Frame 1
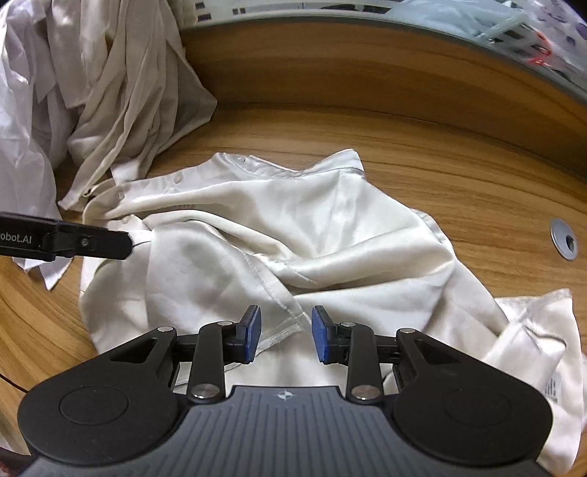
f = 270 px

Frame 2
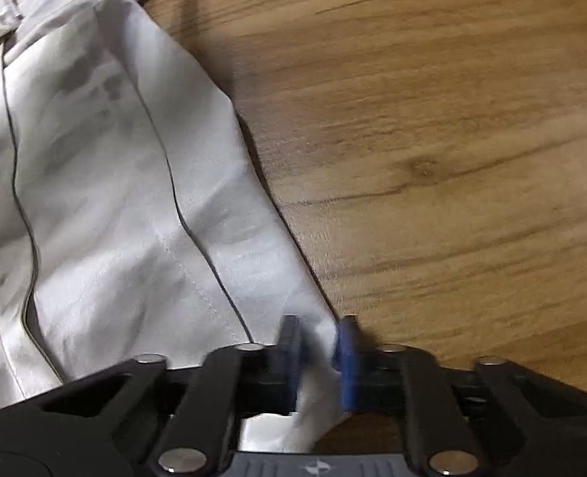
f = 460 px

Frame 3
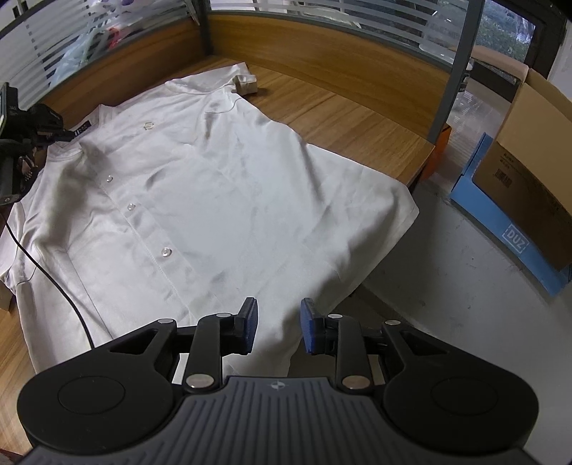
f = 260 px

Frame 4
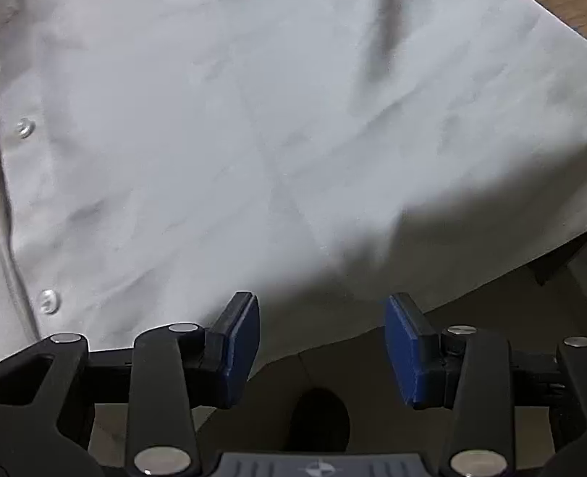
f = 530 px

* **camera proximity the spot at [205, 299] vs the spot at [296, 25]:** the spot at [205, 299]
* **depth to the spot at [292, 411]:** 37.2 inches
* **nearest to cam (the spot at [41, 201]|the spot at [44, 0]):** the spot at [41, 201]
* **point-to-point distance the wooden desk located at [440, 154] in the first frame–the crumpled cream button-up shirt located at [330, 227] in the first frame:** 8.3 inches
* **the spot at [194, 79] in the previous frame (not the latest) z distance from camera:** 19.5 inches
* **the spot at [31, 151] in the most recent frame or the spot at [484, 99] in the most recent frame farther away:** the spot at [31, 151] in the most recent frame
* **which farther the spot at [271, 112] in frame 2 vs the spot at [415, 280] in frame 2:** the spot at [271, 112] in frame 2
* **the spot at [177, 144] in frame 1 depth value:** 14.8 inches
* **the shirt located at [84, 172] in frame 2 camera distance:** 8.9 inches
